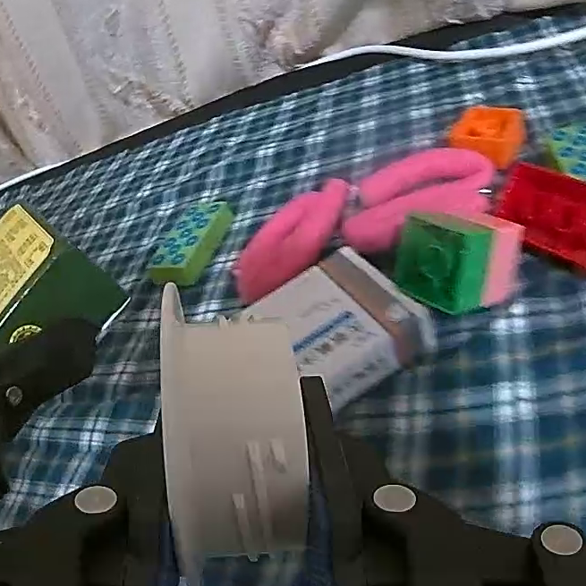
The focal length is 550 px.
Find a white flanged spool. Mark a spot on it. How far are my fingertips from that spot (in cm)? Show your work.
Where the fingertips would meet: pixel (255, 403), depth ~ 12.9 cm
White flanged spool: pixel (234, 426), depth ~ 9.2 cm
Ahead = object depth - fingertip depth = 9.2 - 12.9 = -3.7 cm
Right of the fingertips ~ -0.4 cm
Down from the fingertips ~ -0.6 cm
Total distance = sqrt(ahead**2 + right**2 + down**2) = sqrt((-3.7)**2 + (-0.4)**2 + (-0.6)**2) = 3.8 cm
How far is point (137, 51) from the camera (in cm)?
51.8
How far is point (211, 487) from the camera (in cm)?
8.8
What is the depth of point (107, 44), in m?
0.511
